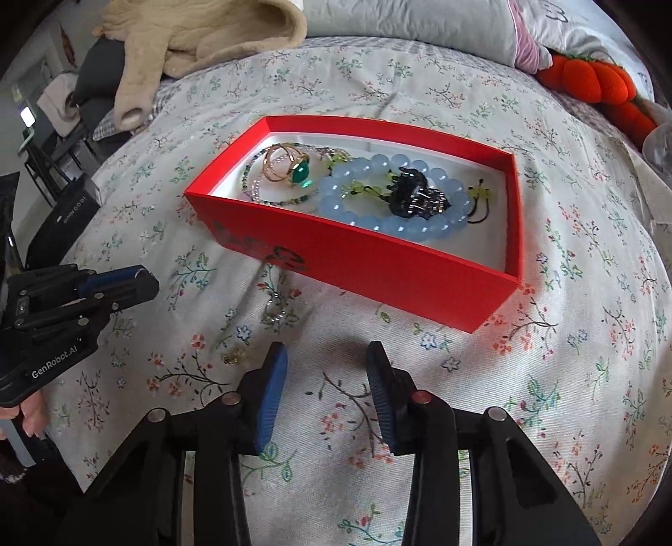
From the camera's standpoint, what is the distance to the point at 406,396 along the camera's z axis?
79mm

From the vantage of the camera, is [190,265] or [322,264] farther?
[190,265]

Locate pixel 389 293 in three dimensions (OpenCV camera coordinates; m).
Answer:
(0.030, 0.005, 0.127)

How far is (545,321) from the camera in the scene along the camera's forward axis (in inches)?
4.63

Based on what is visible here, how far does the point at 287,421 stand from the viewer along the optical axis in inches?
4.41

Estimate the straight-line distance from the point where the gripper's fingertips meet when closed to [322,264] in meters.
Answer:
0.047

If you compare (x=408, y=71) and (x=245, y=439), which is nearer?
(x=245, y=439)

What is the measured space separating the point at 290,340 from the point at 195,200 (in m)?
0.100

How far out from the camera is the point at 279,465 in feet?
0.324

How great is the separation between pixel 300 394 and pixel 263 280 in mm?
79

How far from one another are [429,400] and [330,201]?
97mm

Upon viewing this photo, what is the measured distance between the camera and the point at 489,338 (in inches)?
4.75

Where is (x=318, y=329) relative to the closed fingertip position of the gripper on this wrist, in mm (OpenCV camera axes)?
(-6, -13, 6)

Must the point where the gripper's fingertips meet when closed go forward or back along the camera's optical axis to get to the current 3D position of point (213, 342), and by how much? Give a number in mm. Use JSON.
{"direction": "forward", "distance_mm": 19}

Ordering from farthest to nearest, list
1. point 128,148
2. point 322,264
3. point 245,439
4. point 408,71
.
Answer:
point 128,148, point 408,71, point 322,264, point 245,439

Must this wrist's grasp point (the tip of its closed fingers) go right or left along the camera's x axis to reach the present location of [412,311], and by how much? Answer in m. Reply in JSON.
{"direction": "right", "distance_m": 0.043}

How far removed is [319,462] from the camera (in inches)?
3.95

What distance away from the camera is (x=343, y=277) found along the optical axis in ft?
0.440

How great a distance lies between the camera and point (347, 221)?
0.117 m

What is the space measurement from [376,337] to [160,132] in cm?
47.4

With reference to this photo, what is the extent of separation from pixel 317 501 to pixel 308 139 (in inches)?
8.59

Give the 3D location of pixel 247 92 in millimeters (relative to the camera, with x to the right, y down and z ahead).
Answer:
(-157, -368, 377)

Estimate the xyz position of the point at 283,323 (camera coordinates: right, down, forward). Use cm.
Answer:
(-2.6, 2.3, 14.8)

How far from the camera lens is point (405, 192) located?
0.352 feet

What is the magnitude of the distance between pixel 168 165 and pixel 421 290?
322mm

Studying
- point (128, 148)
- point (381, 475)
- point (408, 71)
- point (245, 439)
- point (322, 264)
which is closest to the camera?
point (245, 439)
